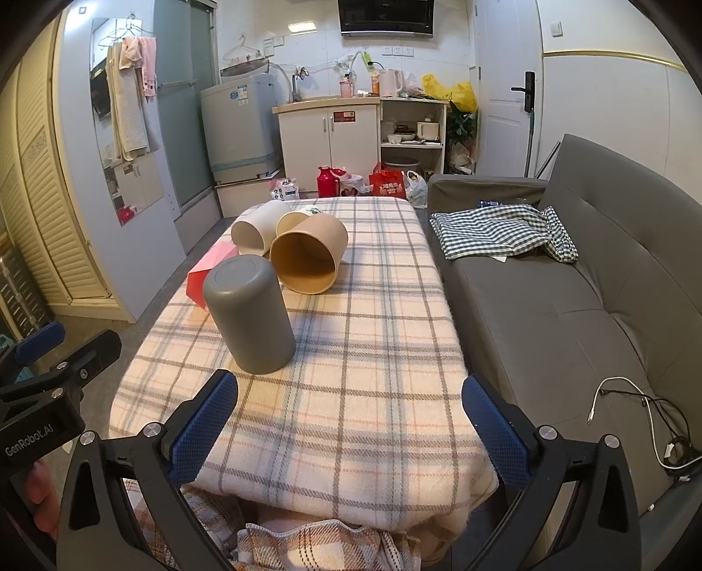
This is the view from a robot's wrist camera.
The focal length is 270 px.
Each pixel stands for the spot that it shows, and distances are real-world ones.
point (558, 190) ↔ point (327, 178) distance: 127.5 cm
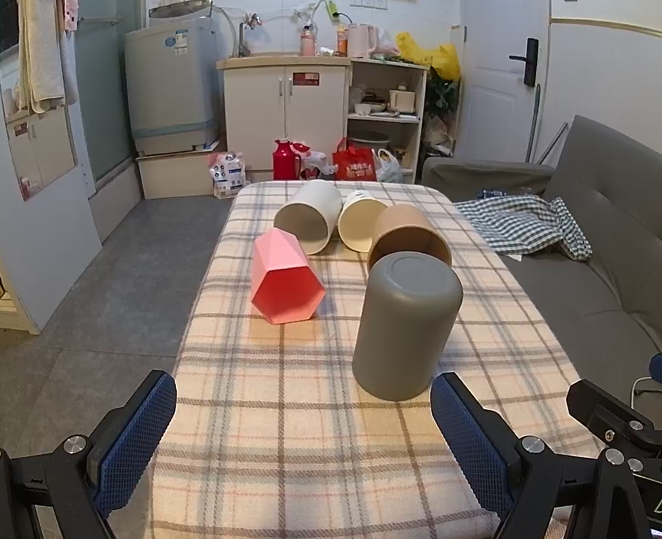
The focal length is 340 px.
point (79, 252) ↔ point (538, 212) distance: 180.2 cm
